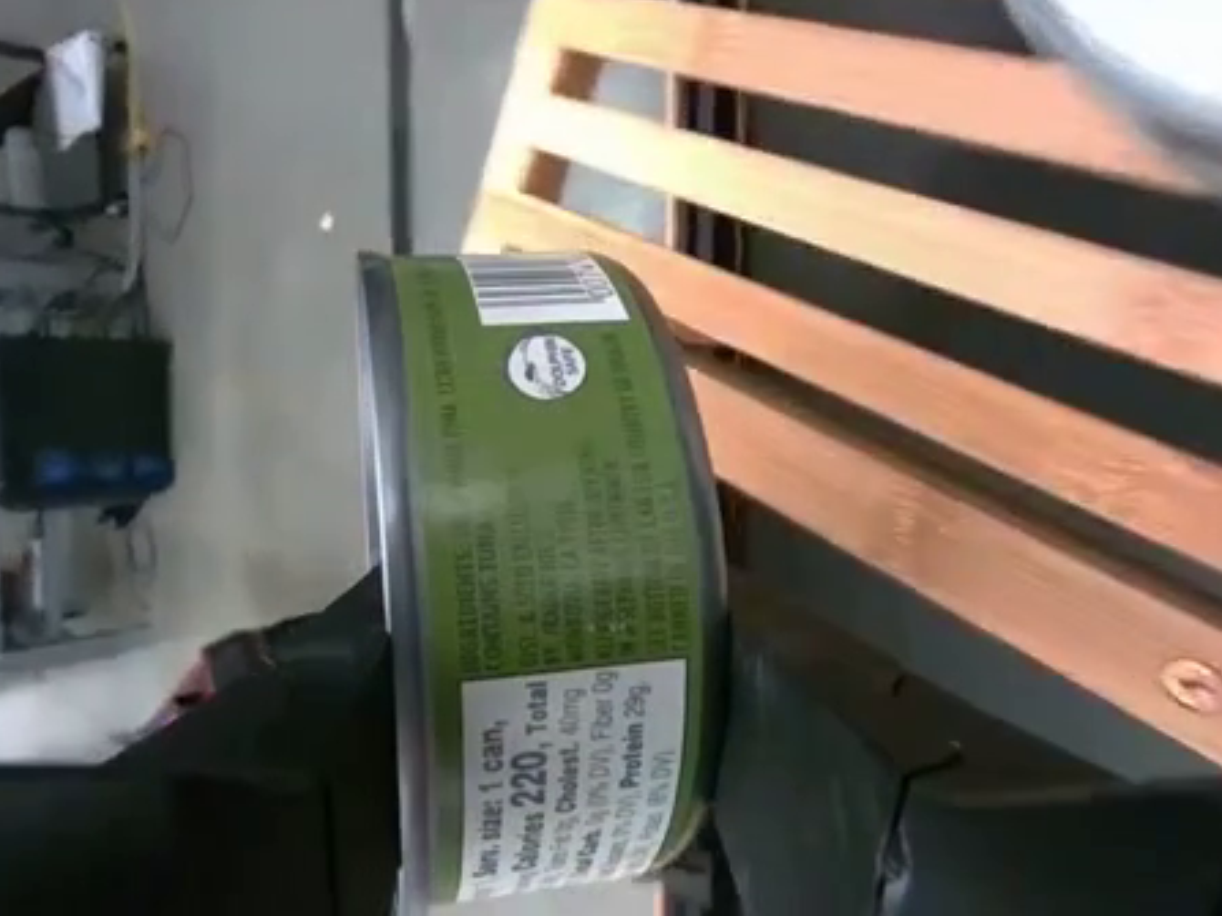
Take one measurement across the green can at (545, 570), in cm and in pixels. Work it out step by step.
Physical size ≈ 3.3 cm
Edge pixels: (387, 583), (719, 556)
Size in the image = √((719 - 387)² + (583 - 556)²) = 333 px
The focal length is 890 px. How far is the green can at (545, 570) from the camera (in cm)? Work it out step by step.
Depth = focal length · physical size / size in the image = 890 · 3.3 / 333 = 8.8 cm
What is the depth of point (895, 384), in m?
0.172
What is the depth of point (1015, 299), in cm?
15.7
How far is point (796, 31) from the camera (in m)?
0.185
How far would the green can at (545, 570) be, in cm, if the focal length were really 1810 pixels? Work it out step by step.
Depth = focal length · physical size / size in the image = 1810 · 3.3 / 333 = 17.9 cm
